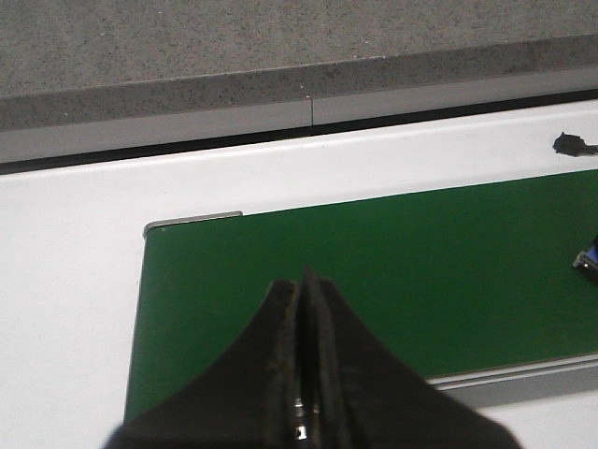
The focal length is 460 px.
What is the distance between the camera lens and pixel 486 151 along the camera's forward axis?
0.511 metres

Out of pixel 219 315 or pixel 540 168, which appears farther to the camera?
pixel 540 168

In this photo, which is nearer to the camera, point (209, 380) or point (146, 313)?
point (209, 380)

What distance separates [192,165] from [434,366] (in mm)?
343

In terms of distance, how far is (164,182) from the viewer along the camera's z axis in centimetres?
50.0

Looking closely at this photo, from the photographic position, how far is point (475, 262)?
332mm

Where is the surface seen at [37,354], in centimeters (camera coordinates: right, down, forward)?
(-21.0, 12.1, 36.9)

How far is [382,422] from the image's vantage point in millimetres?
60

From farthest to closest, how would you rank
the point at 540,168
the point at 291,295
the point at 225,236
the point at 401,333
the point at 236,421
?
the point at 540,168
the point at 225,236
the point at 401,333
the point at 291,295
the point at 236,421

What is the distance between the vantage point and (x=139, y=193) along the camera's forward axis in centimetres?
49.1

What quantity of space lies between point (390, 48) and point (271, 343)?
45.4cm

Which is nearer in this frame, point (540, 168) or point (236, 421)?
point (236, 421)

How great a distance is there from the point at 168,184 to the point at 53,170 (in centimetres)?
13.8

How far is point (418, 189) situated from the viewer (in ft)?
1.567

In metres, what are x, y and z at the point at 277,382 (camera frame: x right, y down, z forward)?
(-0.004, 0.027, 0.071)

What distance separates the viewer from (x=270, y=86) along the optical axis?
1.582 feet

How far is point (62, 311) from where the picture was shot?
39.5 centimetres

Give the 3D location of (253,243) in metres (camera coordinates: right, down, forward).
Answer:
(-0.036, 0.031, 0.353)

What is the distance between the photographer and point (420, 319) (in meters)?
0.305

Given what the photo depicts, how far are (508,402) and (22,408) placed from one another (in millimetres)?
354

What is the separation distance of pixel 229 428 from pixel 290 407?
0.022 metres

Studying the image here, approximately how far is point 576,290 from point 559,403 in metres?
0.084

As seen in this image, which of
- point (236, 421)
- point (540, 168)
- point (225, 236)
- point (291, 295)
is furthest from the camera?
point (540, 168)
